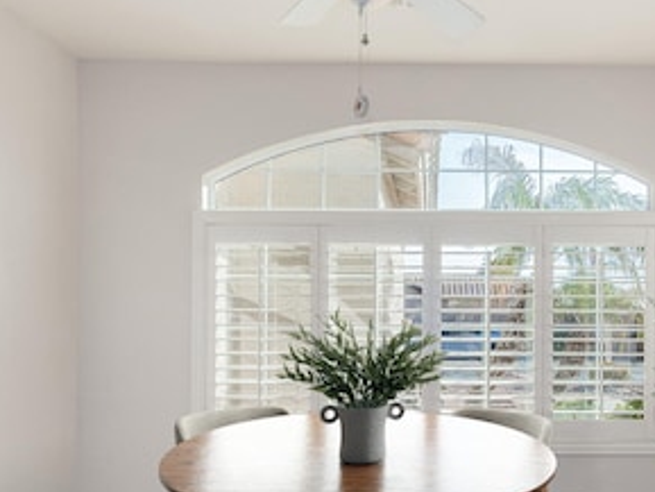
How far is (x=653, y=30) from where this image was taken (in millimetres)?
3014

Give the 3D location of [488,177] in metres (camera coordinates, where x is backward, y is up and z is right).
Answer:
(-3.58, 0.38, 0.95)

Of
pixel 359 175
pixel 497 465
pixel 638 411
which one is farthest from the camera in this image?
pixel 359 175

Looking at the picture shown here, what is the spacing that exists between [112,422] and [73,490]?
0.42 metres

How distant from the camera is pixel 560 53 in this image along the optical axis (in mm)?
3332

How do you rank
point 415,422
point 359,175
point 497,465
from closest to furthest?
point 497,465 → point 415,422 → point 359,175

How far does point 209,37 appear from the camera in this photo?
3.49 meters

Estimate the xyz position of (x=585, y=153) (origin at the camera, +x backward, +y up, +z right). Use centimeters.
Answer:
(-348, 52, 149)

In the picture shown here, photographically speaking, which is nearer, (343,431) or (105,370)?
(343,431)

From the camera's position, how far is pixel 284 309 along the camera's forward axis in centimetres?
361

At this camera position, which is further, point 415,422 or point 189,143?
point 189,143

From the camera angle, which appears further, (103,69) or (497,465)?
(103,69)

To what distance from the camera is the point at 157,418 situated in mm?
3605

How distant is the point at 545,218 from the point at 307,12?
1756mm

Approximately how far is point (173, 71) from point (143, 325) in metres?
1.43

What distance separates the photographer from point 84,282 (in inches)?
149

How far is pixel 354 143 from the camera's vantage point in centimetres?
377

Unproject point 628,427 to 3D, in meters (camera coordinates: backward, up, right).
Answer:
(-3.15, -1.01, 1.68)

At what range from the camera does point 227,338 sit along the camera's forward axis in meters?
3.64

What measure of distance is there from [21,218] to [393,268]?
1850 millimetres

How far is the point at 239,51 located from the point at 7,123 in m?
1.16

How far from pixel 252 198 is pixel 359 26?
1158mm

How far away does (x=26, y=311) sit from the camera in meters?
3.34
